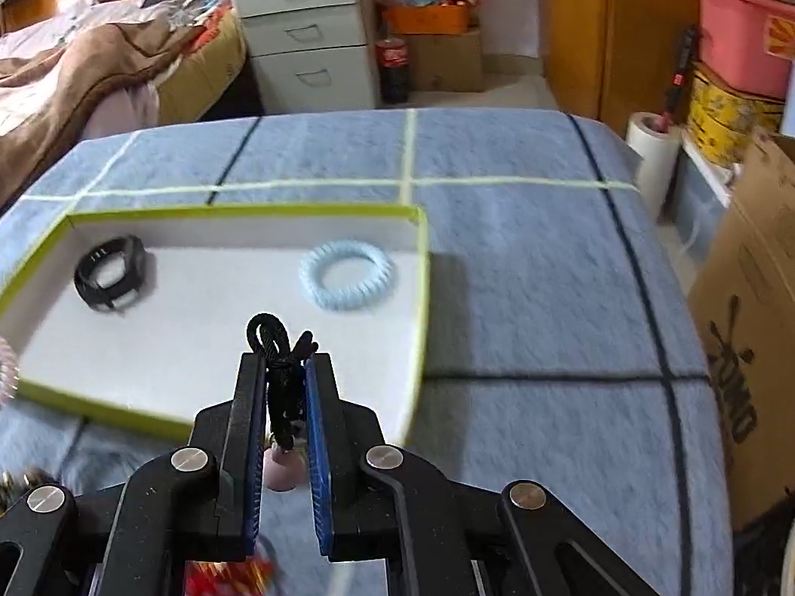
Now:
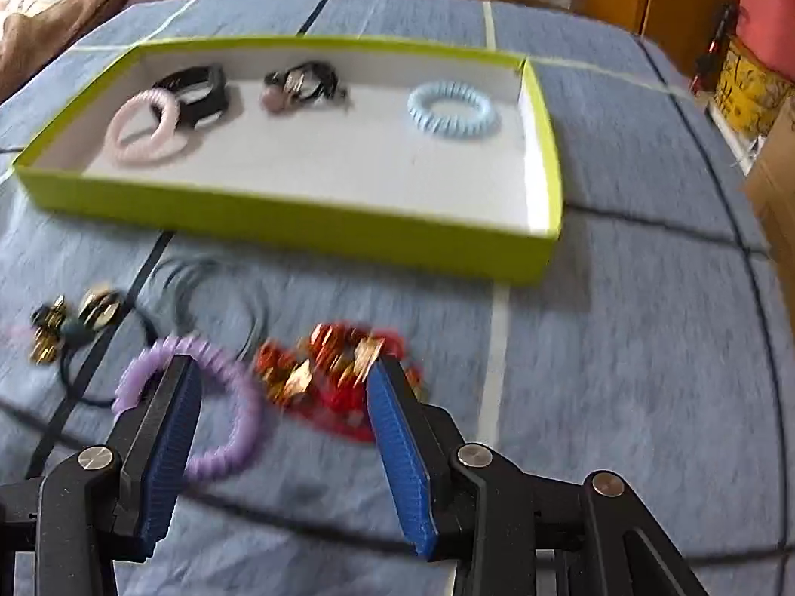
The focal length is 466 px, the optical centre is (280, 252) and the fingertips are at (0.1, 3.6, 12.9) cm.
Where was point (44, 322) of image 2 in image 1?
out of view
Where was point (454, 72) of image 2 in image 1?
[353, 228]
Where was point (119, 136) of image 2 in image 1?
[57, 306]
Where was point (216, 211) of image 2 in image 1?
[113, 413]
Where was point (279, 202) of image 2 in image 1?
[154, 414]
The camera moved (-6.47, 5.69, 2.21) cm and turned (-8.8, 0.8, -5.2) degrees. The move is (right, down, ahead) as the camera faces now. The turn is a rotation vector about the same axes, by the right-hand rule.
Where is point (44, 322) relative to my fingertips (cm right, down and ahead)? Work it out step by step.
In image 1: out of view, so can't triangulate
Depth ≈ 18.7 cm
Right of the camera ≈ -10.6 cm
Down from the camera ≈ 3.1 cm
Offset = (right, down, depth) - fingertips = (-10.6, 3.1, 18.7) - (0.1, 3.6, 12.9) = (-10.7, -0.5, 5.8) cm
Between the fingers? no
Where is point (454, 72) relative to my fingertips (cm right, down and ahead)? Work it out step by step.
In image 1: (353, 228)
Lens distortion: too large to triangulate
Depth ≈ 25.8 cm
Right of the camera ≈ 10.8 cm
Down from the camera ≈ -11.1 cm
Offset = (right, down, depth) - fingertips = (10.8, -11.1, 25.8) - (0.1, 3.6, 12.9) = (10.7, -14.7, 12.9) cm
Between the fingers? no
